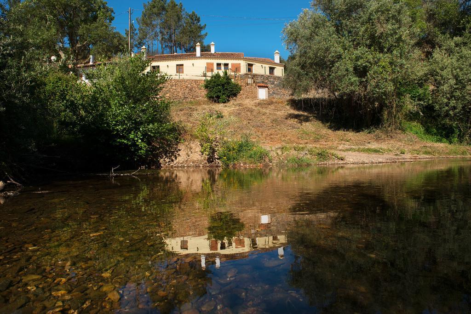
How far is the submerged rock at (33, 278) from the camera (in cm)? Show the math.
Edge pixels: (22, 279), (42, 276)
Real size ≈ 28.0 cm
Size in pixels = sqrt((42 - 22)^2 + (279 - 276)^2) = 20 px
Focal length ≈ 330 px
Distance from the camera = focal length * real size / size in pixels = 330 * 28.0 / 20 = 462.0 cm
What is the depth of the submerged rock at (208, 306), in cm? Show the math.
Edge pixels: (201, 311), (214, 301)
Real size ≈ 18.8 cm
Size in pixels = sqrt((214 - 201)^2 + (311 - 301)^2) = 16 px
Distance from the camera = focal length * real size / size in pixels = 330 * 18.8 / 16 = 387.8 cm
